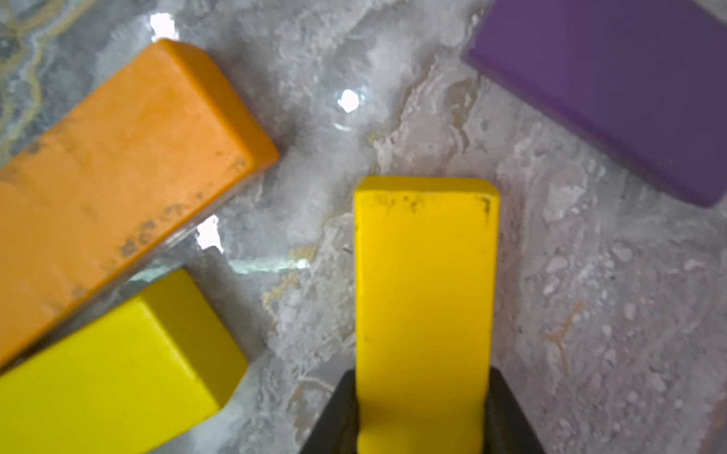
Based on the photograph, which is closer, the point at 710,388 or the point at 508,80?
the point at 508,80

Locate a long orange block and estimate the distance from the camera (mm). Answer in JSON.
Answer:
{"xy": [77, 202], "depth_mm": 81}

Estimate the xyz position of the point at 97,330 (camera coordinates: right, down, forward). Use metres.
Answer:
(-0.055, 0.019, 0.089)

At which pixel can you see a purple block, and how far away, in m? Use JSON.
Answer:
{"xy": [629, 50], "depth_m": 0.060}

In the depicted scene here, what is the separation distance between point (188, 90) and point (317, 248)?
42 millimetres

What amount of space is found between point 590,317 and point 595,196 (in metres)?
0.030

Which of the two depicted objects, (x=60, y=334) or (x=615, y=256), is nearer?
(x=615, y=256)

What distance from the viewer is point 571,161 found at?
0.081 m

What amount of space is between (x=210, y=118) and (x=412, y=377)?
6.5 centimetres

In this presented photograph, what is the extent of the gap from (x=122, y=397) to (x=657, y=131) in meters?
0.125

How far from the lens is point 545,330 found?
0.094 metres

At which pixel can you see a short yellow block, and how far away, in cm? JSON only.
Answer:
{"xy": [82, 393], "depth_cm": 9.3}

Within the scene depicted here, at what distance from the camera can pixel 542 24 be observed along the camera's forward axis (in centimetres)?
6.1

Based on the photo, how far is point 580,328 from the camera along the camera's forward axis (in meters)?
0.092

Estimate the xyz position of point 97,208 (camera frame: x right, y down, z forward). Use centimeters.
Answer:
(-5.2, -0.4, 8.1)

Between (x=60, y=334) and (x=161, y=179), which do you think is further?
(x=60, y=334)

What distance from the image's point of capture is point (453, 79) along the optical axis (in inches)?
3.10

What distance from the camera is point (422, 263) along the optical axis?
0.247 feet

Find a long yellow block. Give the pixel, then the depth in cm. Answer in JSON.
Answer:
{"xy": [425, 280], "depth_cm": 7.7}

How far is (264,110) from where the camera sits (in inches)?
3.39

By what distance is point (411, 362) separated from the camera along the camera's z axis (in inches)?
3.25
